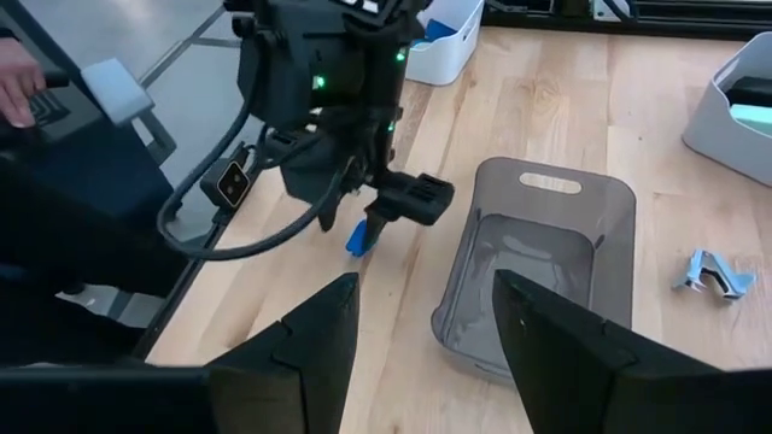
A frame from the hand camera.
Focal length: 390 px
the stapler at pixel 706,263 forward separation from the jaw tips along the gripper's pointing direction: 22.9 centimeters.
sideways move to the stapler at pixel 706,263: 28.8 centimeters to the right.
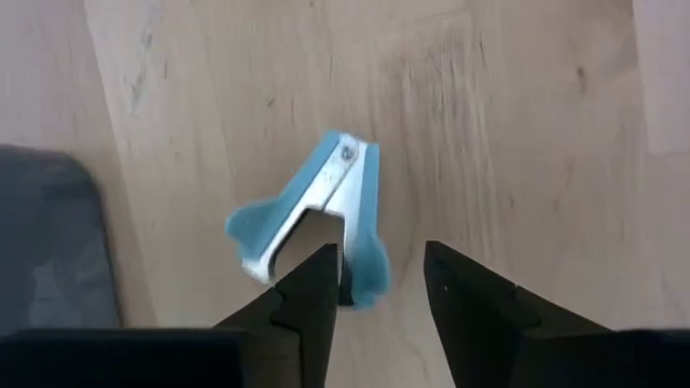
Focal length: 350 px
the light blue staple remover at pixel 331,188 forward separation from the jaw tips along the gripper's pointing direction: 1.0 centimeters.
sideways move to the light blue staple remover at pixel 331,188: 1.5 centimeters to the left.
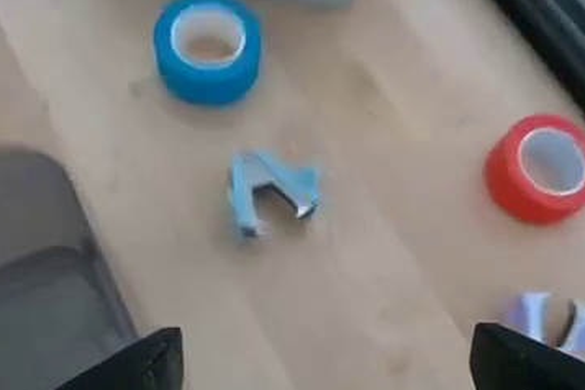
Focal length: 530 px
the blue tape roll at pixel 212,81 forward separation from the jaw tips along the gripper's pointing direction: 21.9 centimeters.
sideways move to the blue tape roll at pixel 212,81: 4.6 centimeters to the left.
